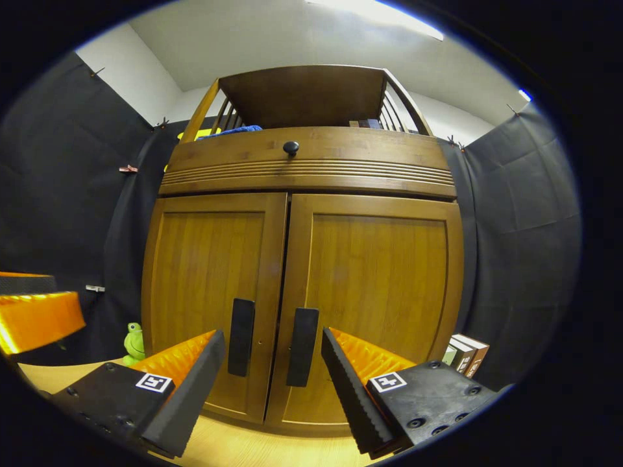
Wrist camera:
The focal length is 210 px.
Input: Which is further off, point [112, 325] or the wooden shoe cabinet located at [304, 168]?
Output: Farther: point [112, 325]
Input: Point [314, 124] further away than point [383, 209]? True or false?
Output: True
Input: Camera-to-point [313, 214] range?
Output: About 11.8 inches.
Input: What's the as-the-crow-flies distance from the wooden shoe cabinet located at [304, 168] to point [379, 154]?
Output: Just about 5.3 inches.
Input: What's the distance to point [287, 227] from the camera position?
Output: Point [287, 227] sits about 12.0 inches away.
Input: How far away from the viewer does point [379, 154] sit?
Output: Approximately 12.6 inches.
